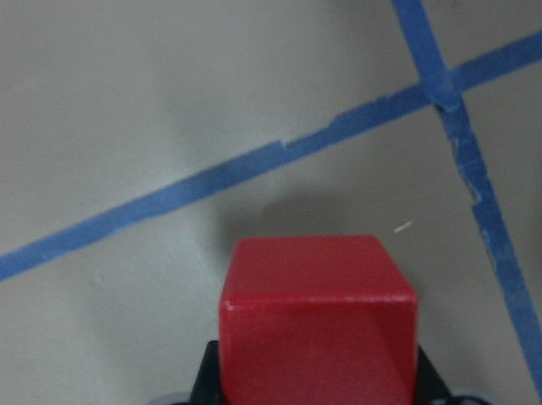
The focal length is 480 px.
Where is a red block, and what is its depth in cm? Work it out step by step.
Position in the image: (317, 346)
Opposite edges: (219, 336), (415, 336)
Span in the image = 415 - 219 = 196 px
Real span: about 4.9 cm
Depth = focal length * real span / span in the image = 480 * 4.9 / 196 = 12.0 cm
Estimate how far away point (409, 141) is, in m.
0.18
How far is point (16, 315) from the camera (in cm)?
21.1
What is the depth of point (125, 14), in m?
0.18
